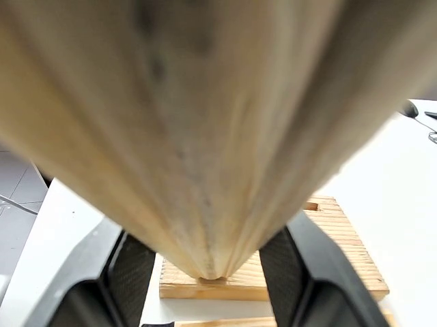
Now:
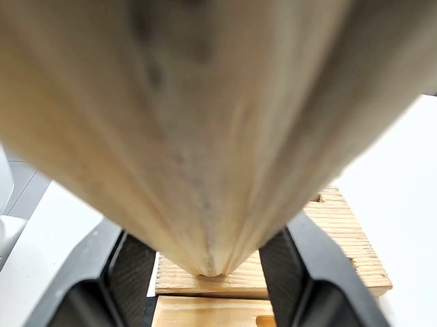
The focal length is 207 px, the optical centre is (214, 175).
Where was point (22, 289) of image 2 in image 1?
out of view
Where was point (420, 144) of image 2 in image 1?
[375, 151]
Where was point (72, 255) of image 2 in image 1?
on the gripper
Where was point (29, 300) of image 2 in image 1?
out of view
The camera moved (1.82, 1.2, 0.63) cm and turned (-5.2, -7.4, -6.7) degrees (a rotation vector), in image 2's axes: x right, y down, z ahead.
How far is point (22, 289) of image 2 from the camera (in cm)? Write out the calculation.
Same point in image 1: out of view, so can't triangulate
Estimated depth ≈ 17.8 cm
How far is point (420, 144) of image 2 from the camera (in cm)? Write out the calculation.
Same point in image 1: (375, 151)
Lens distortion: small
Corrected for the turn = (375, 151) rotated by (5.2, 7.4, 6.7) degrees = (428, 151)
Disparity in x = 428 - 420 = 8 px, too small to triangulate
Estimated depth ≈ 39.0 cm
